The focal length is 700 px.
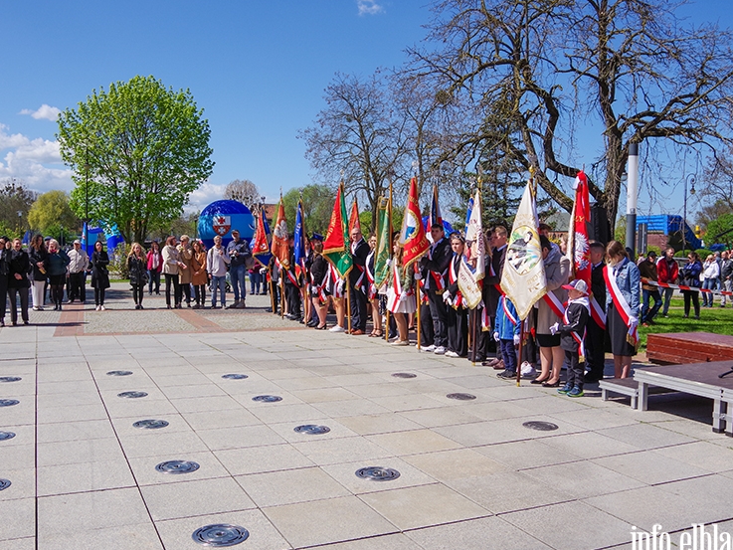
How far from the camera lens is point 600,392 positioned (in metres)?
8.64

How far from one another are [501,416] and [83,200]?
37.5 meters

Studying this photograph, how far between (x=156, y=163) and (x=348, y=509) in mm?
38568

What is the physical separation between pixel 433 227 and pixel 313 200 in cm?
6461

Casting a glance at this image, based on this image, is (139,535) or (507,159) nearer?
(139,535)

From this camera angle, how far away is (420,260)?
11.5 meters

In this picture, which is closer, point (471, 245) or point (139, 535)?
point (139, 535)

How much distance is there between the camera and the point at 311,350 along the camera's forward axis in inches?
459

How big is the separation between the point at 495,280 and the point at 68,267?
13513mm

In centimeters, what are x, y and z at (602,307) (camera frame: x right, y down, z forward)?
(292, 41, 873)

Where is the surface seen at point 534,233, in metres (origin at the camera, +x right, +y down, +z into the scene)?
(2.06, -0.51, 8.61)

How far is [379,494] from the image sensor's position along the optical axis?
4934 mm

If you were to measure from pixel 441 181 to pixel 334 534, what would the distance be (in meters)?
12.6

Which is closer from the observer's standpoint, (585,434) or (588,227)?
(585,434)

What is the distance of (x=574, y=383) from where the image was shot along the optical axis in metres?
8.41

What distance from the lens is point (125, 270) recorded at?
31282 mm

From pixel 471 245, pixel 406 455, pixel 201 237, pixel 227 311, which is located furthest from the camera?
pixel 201 237

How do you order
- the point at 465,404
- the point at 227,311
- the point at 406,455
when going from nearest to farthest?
the point at 406,455 < the point at 465,404 < the point at 227,311

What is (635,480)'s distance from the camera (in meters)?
5.33

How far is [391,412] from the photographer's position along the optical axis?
7361 millimetres

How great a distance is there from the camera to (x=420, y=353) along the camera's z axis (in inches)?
449

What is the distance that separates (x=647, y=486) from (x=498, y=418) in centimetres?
212

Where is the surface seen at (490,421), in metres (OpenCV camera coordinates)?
(1.25, 1.48, 7.06)
